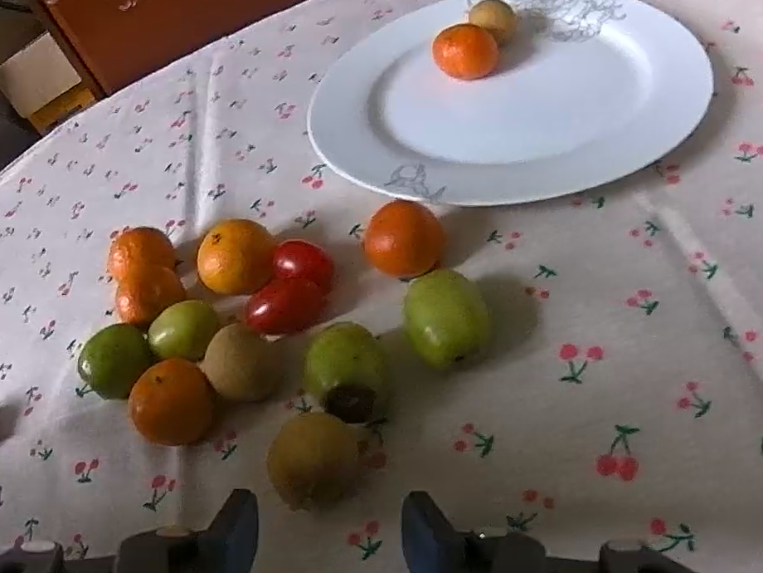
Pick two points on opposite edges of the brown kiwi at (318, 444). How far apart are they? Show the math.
Actual span ~ 2.8 cm
Endpoints: (318, 411), (318, 506)
Span in the image = 506 - 411 = 95 px
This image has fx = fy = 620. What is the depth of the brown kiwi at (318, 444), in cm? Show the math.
Depth = focal length * actual span / span in the image = 620 * 2.8 / 95 = 18.3 cm
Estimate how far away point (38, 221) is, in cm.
38.9
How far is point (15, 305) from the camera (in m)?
0.335
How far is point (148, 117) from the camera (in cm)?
41.0
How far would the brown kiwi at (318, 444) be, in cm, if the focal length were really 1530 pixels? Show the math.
Depth = focal length * actual span / span in the image = 1530 * 2.8 / 95 = 45.1 cm
